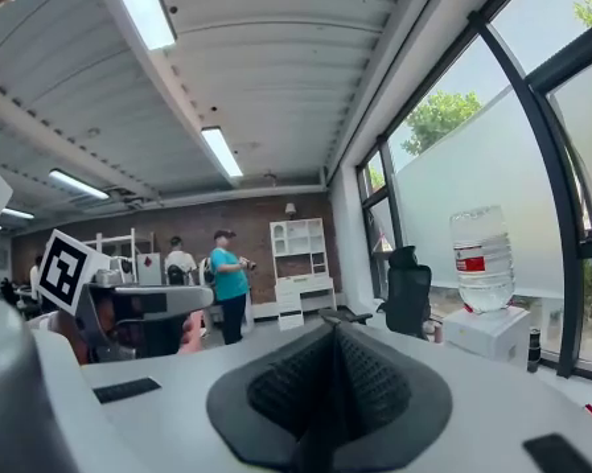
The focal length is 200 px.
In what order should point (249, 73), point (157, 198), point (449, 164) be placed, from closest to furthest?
point (449, 164) < point (249, 73) < point (157, 198)

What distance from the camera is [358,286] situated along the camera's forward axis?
3419mm

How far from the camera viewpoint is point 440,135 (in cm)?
139.2

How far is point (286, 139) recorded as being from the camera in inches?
117.74

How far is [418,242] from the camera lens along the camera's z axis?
2021mm

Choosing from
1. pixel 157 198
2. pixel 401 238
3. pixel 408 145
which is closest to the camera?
pixel 408 145

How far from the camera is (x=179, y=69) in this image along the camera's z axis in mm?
1512

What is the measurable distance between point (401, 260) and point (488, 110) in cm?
134.0

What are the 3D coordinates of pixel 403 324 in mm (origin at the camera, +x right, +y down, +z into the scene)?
(871, 754, 1447)

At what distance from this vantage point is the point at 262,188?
428.4 cm

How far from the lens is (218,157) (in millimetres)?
2659

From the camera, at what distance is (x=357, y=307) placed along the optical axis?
11.880ft

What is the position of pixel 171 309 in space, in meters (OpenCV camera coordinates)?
(-0.135, 0.078, 0.199)

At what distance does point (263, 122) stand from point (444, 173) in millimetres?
2340

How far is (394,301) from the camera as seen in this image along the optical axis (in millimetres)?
1592

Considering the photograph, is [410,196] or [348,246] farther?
[348,246]

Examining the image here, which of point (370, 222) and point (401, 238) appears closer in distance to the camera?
point (401, 238)

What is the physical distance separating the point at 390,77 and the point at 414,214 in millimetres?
1493

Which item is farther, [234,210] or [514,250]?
[234,210]

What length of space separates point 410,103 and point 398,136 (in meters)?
0.483

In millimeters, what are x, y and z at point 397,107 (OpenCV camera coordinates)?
(1095, -1464, 1801)

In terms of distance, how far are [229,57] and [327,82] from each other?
105.7 centimetres

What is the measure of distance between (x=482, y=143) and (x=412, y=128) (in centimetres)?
97.1
